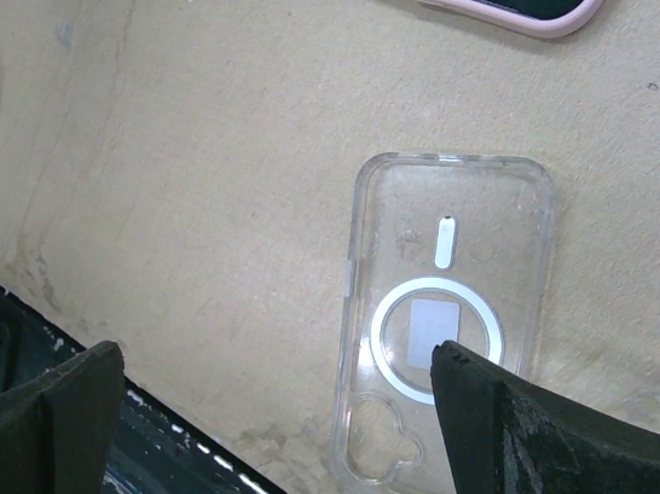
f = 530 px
1. What's the camera's distance to the pink case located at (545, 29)?
1) 14.3 inches 2) 9.9 inches 3) 4.8 inches 4) 6.9 inches
4
2. Test item: indicate whether the pink case is located left or right of the gripper.
1) right 2) left
1
